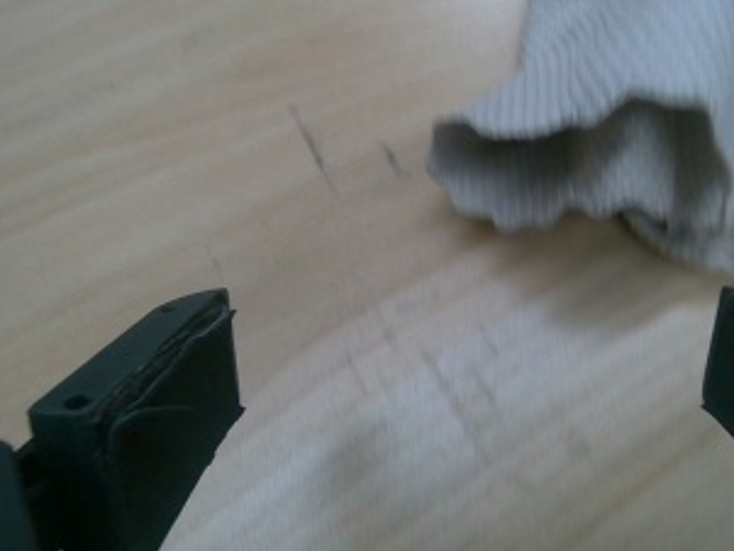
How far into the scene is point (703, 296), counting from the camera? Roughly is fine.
Around 5 inches

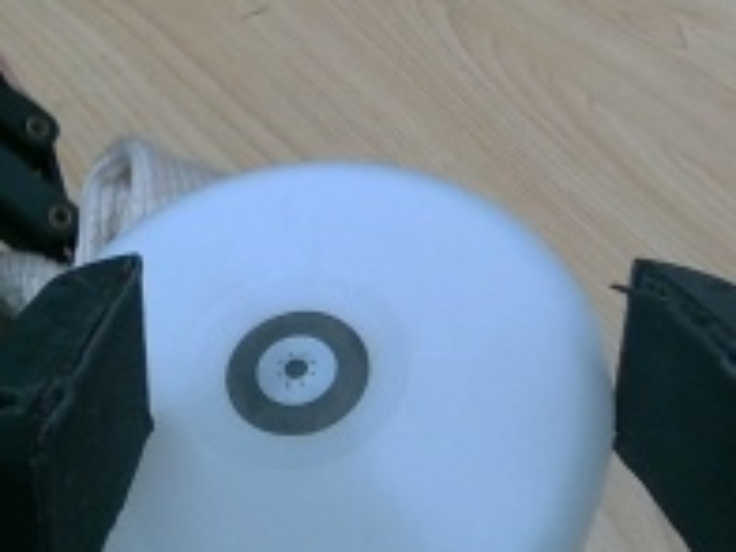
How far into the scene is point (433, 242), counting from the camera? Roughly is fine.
Around 5 inches

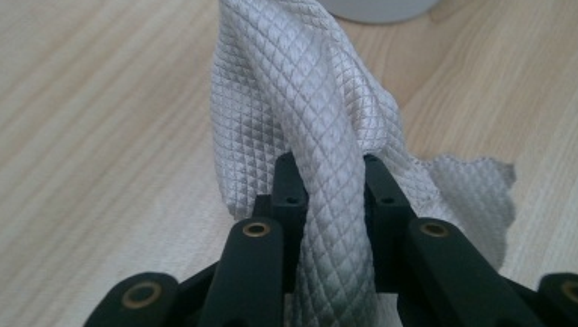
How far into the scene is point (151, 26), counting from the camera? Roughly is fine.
Around 6 inches

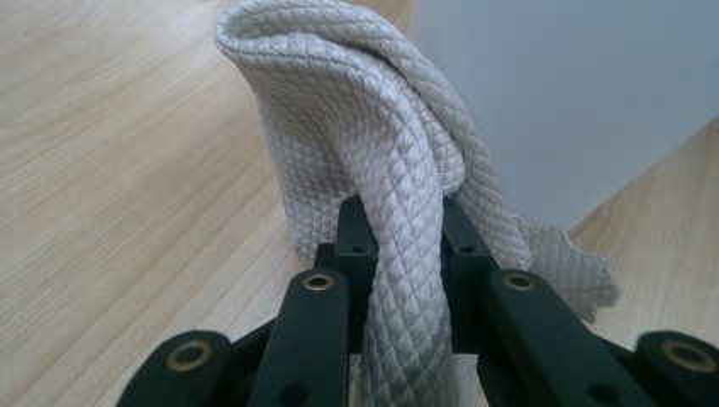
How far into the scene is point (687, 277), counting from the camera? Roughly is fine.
Around 6 inches

